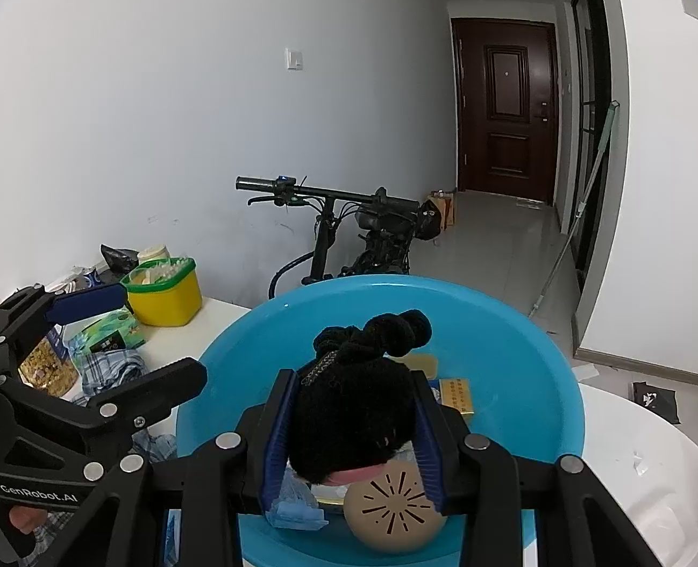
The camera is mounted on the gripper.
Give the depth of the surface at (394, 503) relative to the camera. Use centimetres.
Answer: I'd estimate 20.9 cm.
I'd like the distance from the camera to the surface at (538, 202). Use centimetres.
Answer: Estimated at 338.8 cm.
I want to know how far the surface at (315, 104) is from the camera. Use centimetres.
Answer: Close to 126.8 cm.
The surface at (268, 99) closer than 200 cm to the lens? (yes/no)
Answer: Yes.
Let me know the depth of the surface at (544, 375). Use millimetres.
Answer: Estimated at 252 mm.
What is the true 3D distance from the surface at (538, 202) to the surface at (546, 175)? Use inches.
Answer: My estimate is 13.8 in.
